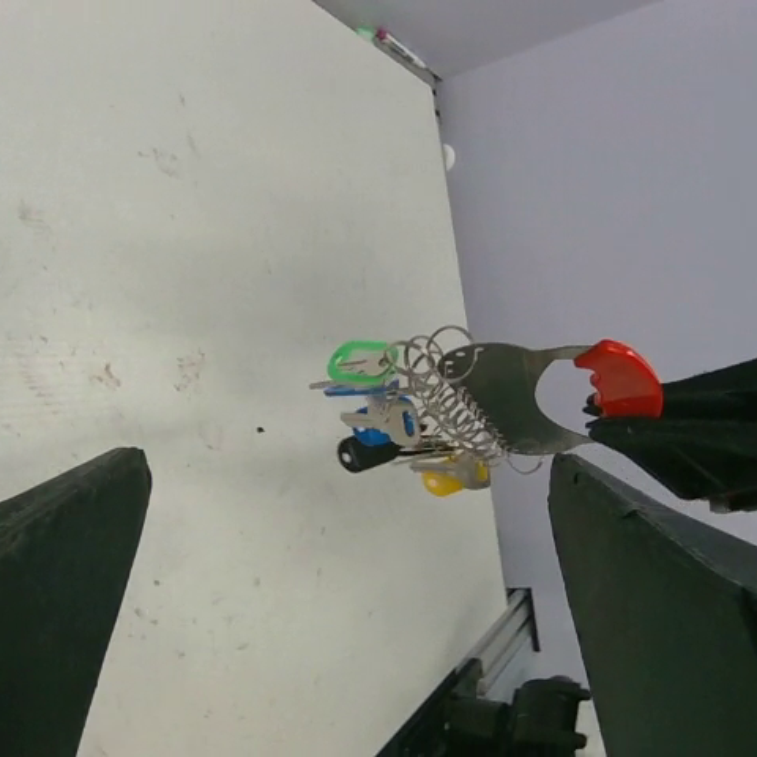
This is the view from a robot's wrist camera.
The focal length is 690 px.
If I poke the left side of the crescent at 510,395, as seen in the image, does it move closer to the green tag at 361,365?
No

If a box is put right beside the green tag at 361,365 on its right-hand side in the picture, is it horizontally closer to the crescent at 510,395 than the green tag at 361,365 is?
Yes

